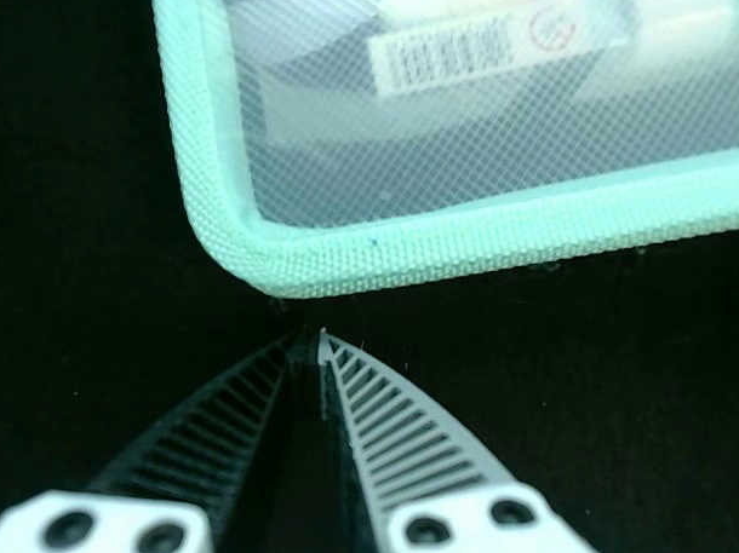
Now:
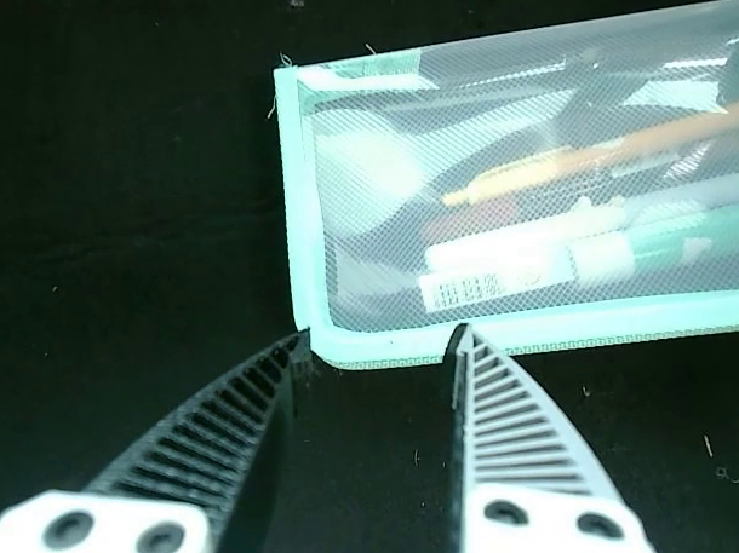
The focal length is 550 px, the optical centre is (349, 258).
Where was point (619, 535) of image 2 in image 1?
on the gripper
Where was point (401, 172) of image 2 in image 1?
out of view
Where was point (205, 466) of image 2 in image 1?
on the gripper
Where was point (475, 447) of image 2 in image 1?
on the gripper
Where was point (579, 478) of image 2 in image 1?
on the gripper
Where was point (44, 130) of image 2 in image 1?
out of view
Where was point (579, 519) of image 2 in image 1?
on the gripper
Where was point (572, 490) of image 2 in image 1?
on the gripper
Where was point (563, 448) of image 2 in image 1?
on the gripper
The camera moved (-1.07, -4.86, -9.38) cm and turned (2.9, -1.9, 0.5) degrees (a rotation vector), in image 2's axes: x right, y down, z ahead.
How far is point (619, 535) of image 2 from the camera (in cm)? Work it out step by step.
Same point in image 1: it moves with the camera, so can't triangulate
Estimated depth ≈ 7.3 cm
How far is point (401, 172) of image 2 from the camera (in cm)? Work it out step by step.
Same point in image 1: out of view, so can't triangulate
Estimated depth ≈ 20.5 cm
